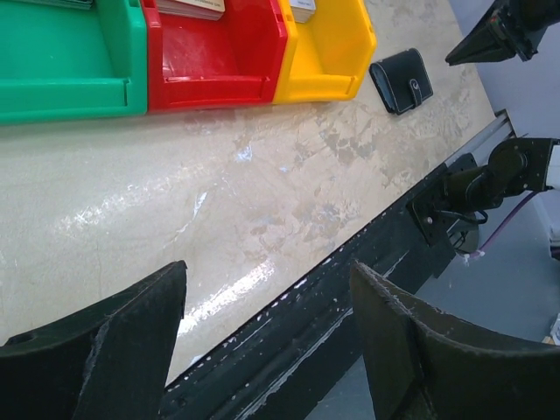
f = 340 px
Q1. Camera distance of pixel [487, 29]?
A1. 422 mm.

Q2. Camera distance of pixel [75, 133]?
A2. 264 mm.

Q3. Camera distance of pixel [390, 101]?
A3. 469 mm.

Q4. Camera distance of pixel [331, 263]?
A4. 380 mm.

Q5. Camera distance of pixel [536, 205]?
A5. 683 mm.

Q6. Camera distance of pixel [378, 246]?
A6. 424 mm.

